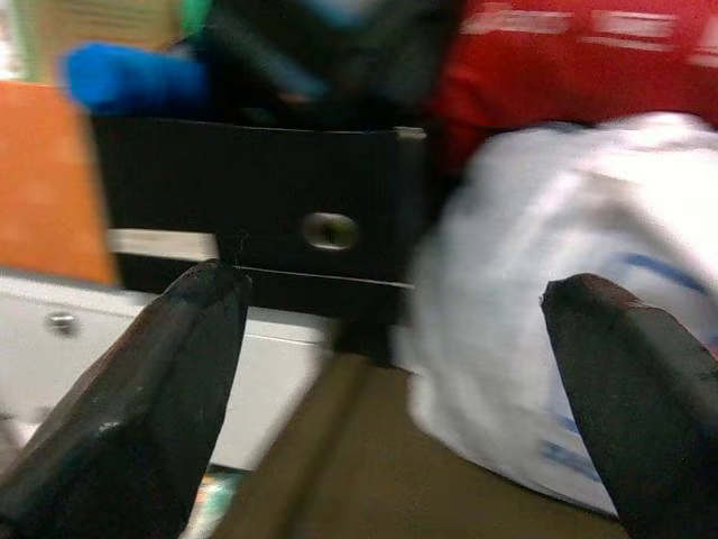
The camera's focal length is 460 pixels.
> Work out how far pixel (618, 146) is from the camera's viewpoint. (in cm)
approximately 25.0 cm
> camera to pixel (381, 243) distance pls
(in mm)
approximately 271 mm
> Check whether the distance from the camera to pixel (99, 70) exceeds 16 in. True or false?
false
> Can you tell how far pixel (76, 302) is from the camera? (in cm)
approximately 36.6 cm
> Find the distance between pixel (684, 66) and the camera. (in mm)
approximately 263 mm
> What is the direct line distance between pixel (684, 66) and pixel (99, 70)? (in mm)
approximately 335 mm
